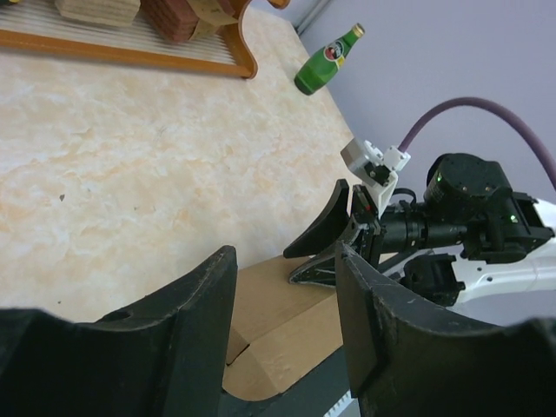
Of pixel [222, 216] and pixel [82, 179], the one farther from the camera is pixel [222, 216].
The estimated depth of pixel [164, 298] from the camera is 87 mm.
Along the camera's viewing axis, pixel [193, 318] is 81 mm out.
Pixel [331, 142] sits 789 mm from the camera.
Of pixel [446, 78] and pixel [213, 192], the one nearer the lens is pixel [213, 192].
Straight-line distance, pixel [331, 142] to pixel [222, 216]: 395 mm.
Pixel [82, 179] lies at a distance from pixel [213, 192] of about 171 mm.
